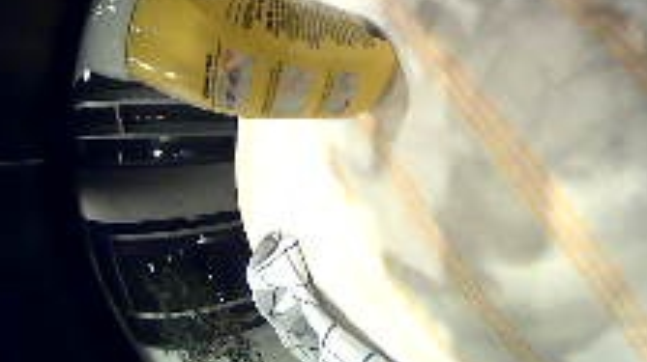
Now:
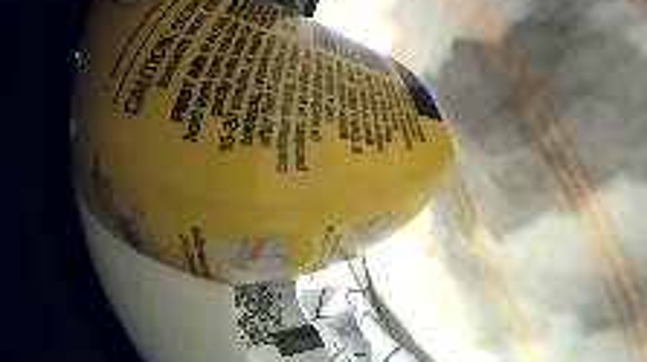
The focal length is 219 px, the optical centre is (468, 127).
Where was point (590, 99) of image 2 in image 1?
[382, 94]
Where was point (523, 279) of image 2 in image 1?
[374, 221]
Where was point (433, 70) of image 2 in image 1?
hidden
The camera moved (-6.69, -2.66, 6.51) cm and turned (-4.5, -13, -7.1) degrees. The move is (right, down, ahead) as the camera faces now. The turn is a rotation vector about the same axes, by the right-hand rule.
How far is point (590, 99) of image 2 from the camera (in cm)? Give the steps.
Same point in image 1: (382, 94)
Lens distortion: too large to triangulate
Depth ~ 7.7 cm
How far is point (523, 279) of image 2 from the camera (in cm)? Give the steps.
Same point in image 1: (374, 221)
Lens distortion: too large to triangulate
Depth ~ 9.3 cm
